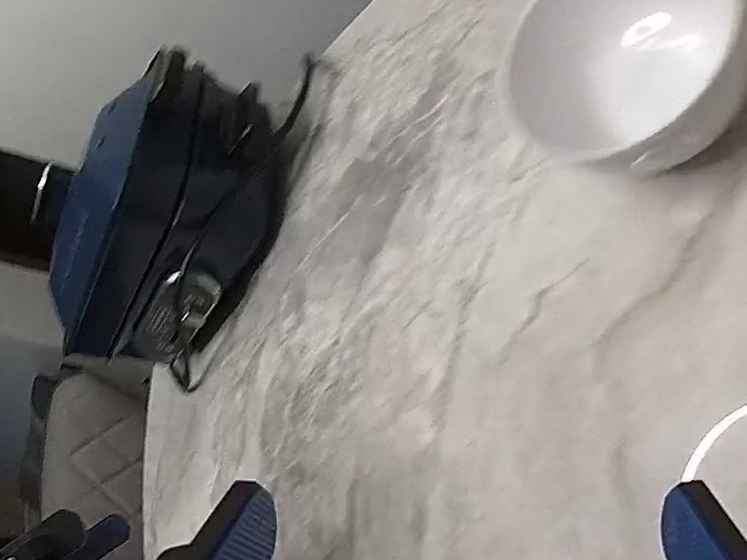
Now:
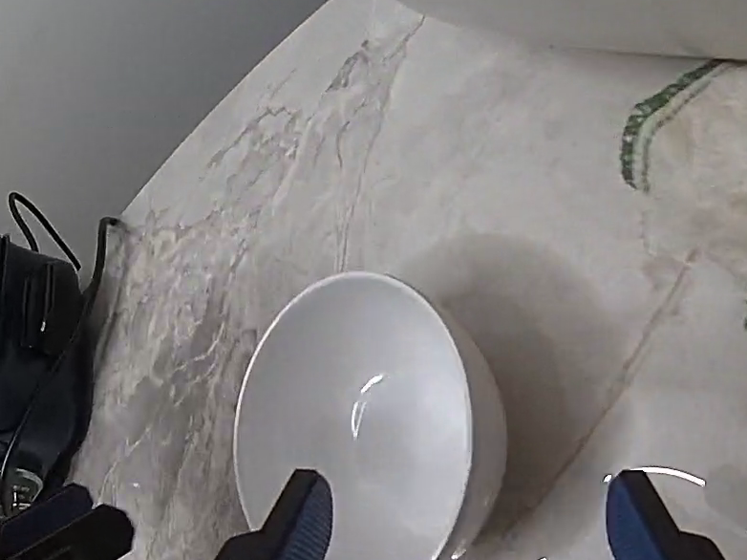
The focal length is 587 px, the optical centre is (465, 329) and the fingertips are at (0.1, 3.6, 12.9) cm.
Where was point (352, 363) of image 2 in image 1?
[620, 13]
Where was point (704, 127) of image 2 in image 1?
out of view
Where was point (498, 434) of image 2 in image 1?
out of view
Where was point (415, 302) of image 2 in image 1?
out of view
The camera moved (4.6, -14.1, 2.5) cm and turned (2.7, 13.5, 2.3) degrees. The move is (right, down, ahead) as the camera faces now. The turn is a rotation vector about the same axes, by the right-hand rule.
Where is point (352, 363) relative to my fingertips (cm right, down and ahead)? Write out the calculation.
Match in image 1: (620, 13)
Lens distortion: too large to triangulate
Estimated depth: about 22.1 cm
Right of the camera = (x - centre x) * depth / focal length = (352 - 465) * 22.1 / 587 = -4.3 cm
Down from the camera = (y - centre y) * depth / focal length = (363 - 329) * 22.1 / 587 = 1.3 cm
Offset = (right, down, depth) - fingertips = (-4.3, 1.3, 22.1) - (0.1, 3.6, 12.9) = (-4.4, -2.3, 9.2) cm
Is that point where the fingertips would close? no
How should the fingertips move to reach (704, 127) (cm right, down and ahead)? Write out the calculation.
Match in image 1: out of view, so can't triangulate
Estimated depth: about 15.2 cm
Right of the camera: about 6.9 cm
Down from the camera: about -5.8 cm
Offset = (right, down, depth) - fingertips = (6.9, -5.8, 15.2) - (0.1, 3.6, 12.9) = (6.8, -9.4, 2.3) cm
Is that point where the fingertips would close? no
